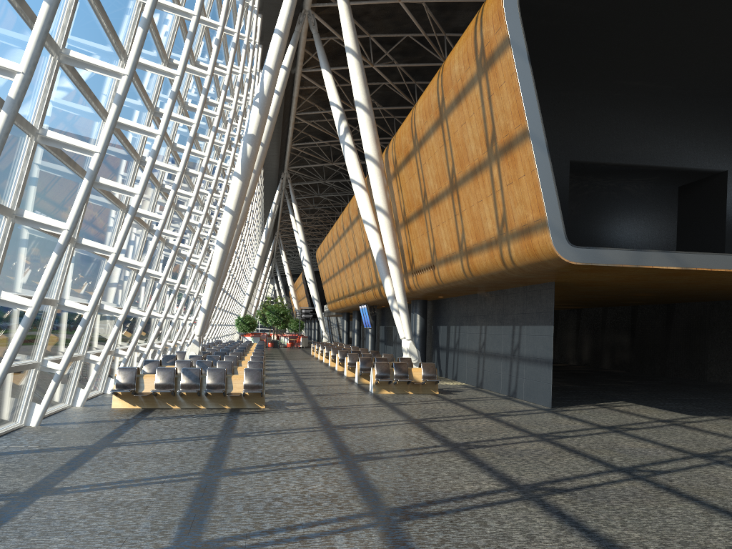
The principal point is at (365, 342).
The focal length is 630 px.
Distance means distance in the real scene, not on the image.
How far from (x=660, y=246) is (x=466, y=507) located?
16.9m

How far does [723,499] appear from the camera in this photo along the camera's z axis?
7.04 m

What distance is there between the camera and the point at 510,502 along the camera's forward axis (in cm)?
672

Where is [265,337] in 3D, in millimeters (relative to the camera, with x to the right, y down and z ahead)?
(-8793, -515, 55176)

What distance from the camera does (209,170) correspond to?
24.3 m

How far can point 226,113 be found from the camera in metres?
24.5

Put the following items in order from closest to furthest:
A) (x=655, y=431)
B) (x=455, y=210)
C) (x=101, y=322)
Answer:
1. (x=655, y=431)
2. (x=101, y=322)
3. (x=455, y=210)

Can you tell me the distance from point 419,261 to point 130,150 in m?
9.84

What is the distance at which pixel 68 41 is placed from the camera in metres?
8.73

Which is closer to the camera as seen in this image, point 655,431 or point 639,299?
point 655,431

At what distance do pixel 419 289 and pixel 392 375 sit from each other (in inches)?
176

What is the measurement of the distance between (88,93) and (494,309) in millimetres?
12634

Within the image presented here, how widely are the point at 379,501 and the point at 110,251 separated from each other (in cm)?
723

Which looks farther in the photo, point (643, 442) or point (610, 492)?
point (643, 442)

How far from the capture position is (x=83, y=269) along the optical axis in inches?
480

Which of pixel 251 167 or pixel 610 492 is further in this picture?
pixel 251 167

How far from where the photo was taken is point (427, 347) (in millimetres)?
26637

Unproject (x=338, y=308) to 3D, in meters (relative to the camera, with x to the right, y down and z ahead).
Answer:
(-1.96, -2.45, 44.80)

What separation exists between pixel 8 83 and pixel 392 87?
121ft

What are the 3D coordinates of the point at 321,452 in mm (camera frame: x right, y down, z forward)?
(-655, 1601, 9237)

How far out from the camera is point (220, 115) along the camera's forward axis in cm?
1656

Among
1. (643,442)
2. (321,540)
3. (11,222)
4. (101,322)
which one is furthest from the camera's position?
(101,322)

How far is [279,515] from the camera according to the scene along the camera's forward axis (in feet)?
20.1
